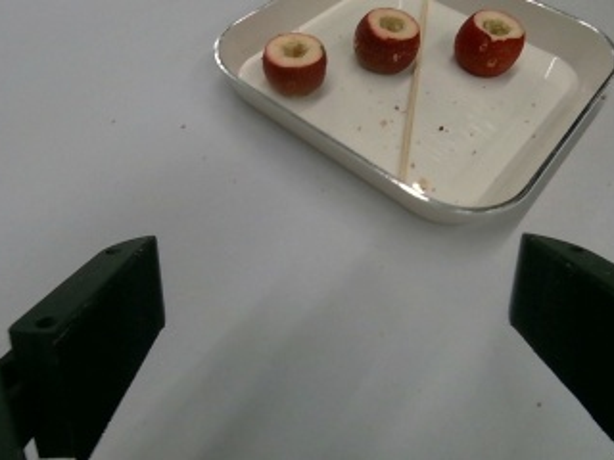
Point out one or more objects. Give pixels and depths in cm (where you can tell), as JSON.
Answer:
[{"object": "thin wooden skewer", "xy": [413, 94], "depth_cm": 19.8}, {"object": "white square tray", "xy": [547, 144]}]

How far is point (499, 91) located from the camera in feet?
0.669

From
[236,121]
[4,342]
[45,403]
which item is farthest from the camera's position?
[236,121]

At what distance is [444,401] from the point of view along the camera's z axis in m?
0.128

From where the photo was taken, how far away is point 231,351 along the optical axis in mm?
133

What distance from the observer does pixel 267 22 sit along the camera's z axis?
0.209 meters

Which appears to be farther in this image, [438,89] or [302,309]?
[438,89]

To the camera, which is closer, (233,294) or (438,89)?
(233,294)

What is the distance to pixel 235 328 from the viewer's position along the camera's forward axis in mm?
137

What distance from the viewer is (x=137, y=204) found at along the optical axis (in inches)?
6.36

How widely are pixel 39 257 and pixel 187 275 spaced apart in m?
0.055

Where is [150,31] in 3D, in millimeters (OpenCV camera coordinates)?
(-85, -108, 222)

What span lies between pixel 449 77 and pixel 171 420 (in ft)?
0.631

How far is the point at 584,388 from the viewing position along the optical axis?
3.02 inches

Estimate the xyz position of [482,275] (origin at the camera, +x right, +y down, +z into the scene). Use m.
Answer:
(0.063, 0.016, 0.153)

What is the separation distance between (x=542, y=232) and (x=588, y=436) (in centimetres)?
7.2

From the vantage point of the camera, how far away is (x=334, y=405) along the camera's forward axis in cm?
12.6
